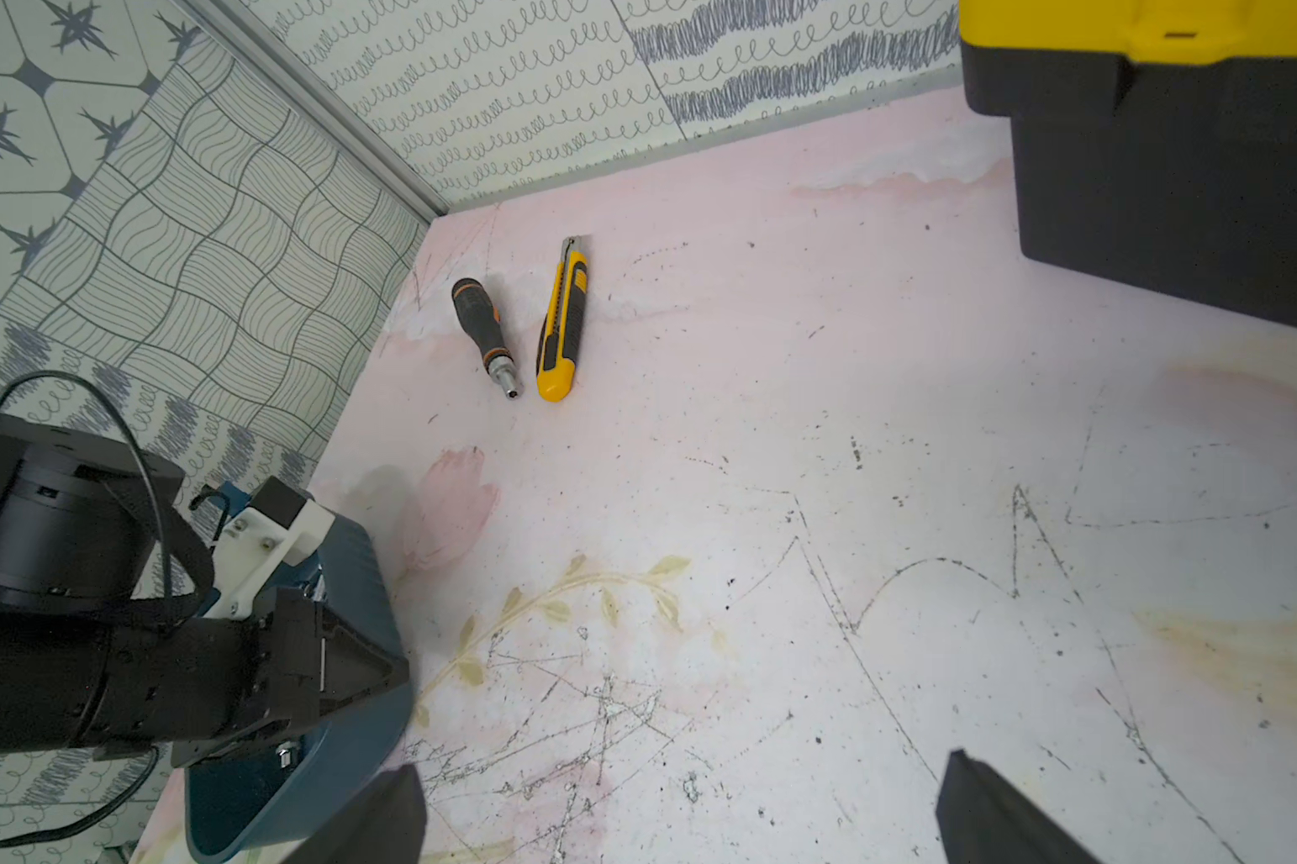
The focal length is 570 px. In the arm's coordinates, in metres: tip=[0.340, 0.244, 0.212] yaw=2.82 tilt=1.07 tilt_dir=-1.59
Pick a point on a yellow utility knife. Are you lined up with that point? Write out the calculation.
Yellow utility knife: at (566, 312)
Where the gripper would land if lowered straight down: (893, 821)
Offset right in the picture ≈ -0.193 m
Offset up in the picture ≈ 0.344 m
Picture right, in the arm's axes = (cos(yaw), sin(yaw)) = (cos(2.82), sin(2.82)) = (-0.949, 0.316)
Picture up, in the arm's axes = (-sin(yaw), cos(yaw)) = (-0.316, -0.949)
Move = offset right · picture right + offset up · picture up = -0.193 · (-0.949, 0.316) + 0.344 · (-0.316, -0.949) = (0.074, -0.387) m
Goal = tip + move = (0.340, 0.244) + (0.074, -0.387) = (0.414, -0.143) m
Distance to move = √(0.074² + (-0.387)²) = 0.394 m
Lined up (within 0.02 m)? 0.394 ≥ 0.02, so no
